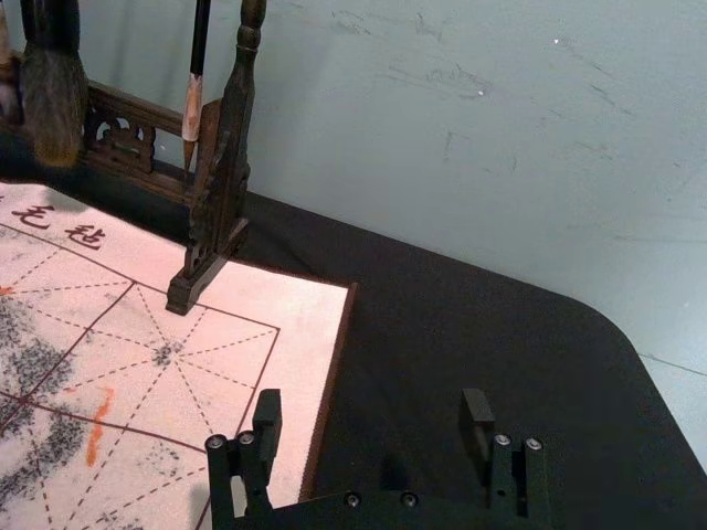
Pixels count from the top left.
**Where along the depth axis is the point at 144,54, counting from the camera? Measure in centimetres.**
Its depth is about 36.6 centimetres.

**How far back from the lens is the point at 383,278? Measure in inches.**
About 14.5 inches.

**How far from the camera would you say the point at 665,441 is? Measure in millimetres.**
Somewhere near 318 millimetres.

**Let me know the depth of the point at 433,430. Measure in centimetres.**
26.3 centimetres.

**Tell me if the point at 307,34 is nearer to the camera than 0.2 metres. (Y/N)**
N

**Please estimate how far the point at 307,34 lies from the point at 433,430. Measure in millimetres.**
Around 307 millimetres.

